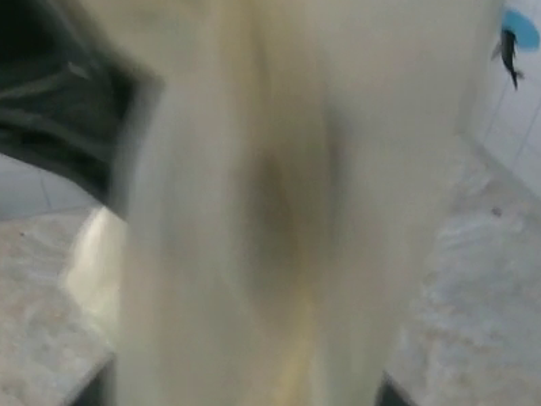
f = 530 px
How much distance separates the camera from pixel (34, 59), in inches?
3.0 in.

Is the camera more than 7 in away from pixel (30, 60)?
No.

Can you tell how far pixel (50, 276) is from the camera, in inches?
22.1 in.

